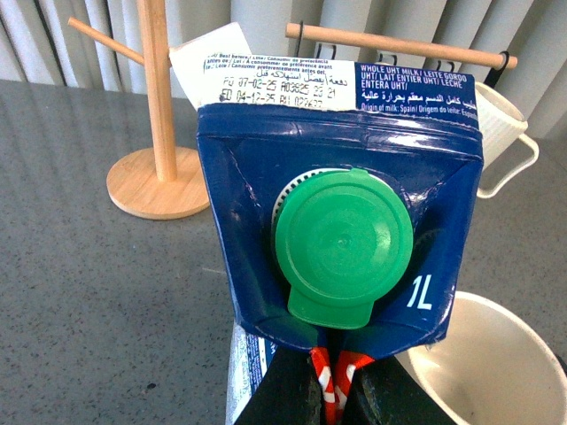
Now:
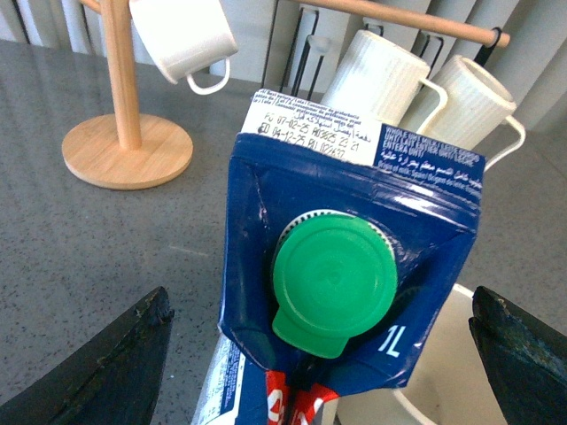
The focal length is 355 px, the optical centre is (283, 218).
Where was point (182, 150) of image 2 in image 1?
hidden
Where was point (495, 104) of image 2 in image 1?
[508, 125]
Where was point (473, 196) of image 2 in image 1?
moved
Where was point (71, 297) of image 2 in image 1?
[128, 321]
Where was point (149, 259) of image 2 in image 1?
[193, 284]
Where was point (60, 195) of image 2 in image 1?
[108, 227]
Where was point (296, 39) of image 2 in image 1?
hidden
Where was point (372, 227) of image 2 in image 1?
moved
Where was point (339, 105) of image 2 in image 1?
hidden
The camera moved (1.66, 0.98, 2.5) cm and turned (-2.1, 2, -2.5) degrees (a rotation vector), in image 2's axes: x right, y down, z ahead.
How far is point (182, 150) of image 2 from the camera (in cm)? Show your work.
Match in image 1: hidden, so can't triangulate
Estimated depth ≈ 38.6 cm
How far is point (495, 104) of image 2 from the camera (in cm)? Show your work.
Match in image 1: (508, 125)
Lens distortion: small
Without the rotation = (508, 125) rotated by (2.1, -2, 2.5) degrees = (497, 123)
Shift in y = 123 − 104 = 19 px
Pixels from centre = 123 − 218 = -95 px
Depth = (focal length × move down − pixels from centre × move ahead) / shift = (355 × 0.98 − (-95) × 2.5) / 19 = (347.9 − (-237.5)) / 19 = 585.4 / 19 = 30.8 cm
